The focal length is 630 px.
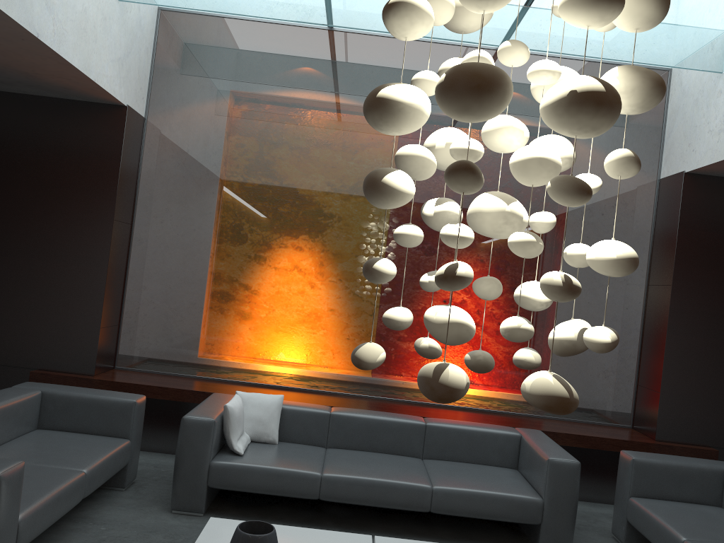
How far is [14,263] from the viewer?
18.1 feet

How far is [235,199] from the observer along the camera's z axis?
601cm

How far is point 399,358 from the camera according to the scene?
19.7 feet

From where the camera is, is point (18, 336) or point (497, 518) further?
point (18, 336)

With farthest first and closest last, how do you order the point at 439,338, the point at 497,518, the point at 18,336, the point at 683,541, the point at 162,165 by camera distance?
the point at 162,165 > the point at 18,336 > the point at 497,518 > the point at 683,541 > the point at 439,338

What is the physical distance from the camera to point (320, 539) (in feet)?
12.2

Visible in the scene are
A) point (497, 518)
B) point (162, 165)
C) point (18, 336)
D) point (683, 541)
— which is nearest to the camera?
point (683, 541)

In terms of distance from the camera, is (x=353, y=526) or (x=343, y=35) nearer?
(x=353, y=526)

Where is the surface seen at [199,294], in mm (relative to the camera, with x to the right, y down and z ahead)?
(-1558, 220, 5996)

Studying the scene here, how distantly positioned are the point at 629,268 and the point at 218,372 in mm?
5110

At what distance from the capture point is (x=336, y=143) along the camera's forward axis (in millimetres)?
6034

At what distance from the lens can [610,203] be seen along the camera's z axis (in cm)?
605

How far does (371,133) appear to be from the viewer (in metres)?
6.04

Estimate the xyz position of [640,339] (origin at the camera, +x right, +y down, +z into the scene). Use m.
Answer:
(2.67, 0.65, 6.03)

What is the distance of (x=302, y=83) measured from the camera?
6.04m

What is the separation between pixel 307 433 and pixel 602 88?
4.13m

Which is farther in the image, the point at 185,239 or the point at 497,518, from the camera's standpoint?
the point at 185,239

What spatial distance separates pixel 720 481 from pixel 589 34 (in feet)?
11.8

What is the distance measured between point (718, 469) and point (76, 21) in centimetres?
564

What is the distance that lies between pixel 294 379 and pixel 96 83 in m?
3.08

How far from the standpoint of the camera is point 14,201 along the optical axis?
18.1ft

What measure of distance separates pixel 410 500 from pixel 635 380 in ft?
9.74

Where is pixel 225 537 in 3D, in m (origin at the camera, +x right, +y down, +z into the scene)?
(-0.78, 1.52, 3.59)
